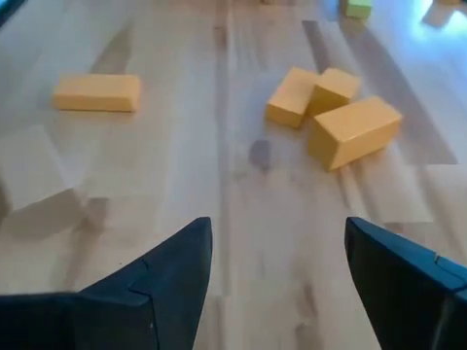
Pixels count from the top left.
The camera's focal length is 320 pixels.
[request] If you measured the yellow block located at [355, 129] with a tape, what would you get along its longest side?
[reply] 69 millimeters
[request] Does the yellow block located at [355, 129] have a width larger than 50 millimeters? (yes/no)
[reply] no
[request] How far from the camera would you say the yellow block located at [355, 129] is?
[reply] 213 millimeters
